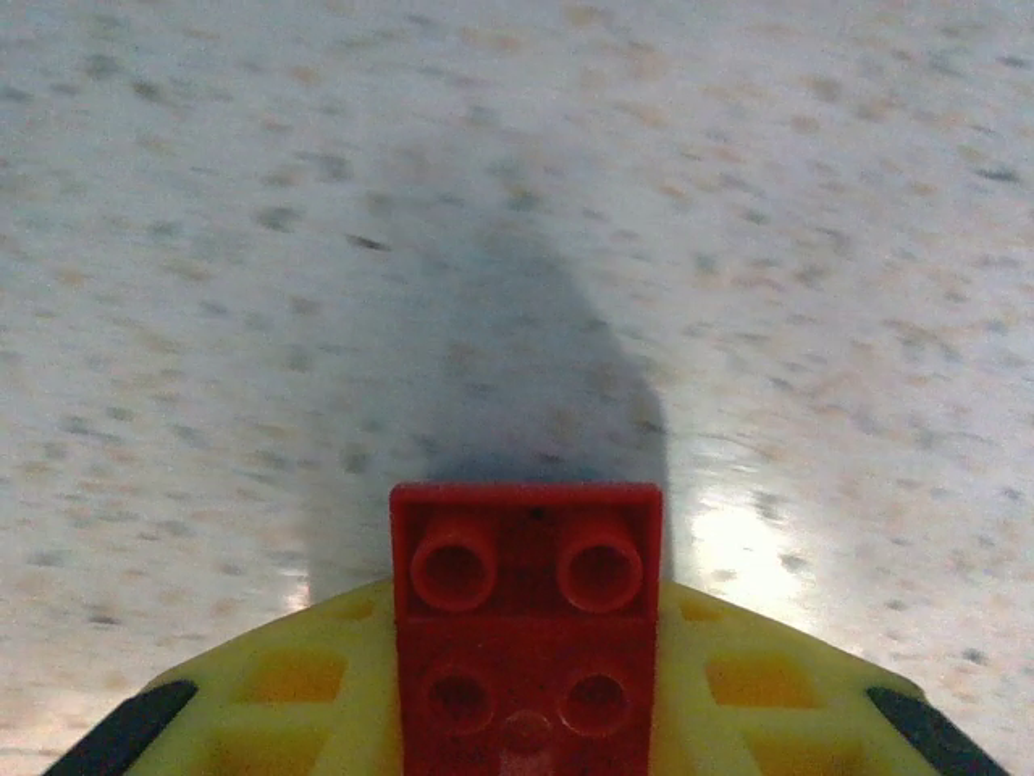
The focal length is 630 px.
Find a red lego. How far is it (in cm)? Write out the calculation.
Pixel: (525, 582)
Edges: (396, 629), (655, 629)
Size in pixels = 655 - 396 = 259 px
Physical size ≈ 3.0 cm
Depth = focal length * physical size / size in pixels = 630 * 3.0 / 259 = 7.3 cm
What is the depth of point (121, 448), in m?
0.087
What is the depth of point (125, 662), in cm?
9.5
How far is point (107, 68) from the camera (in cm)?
7.6
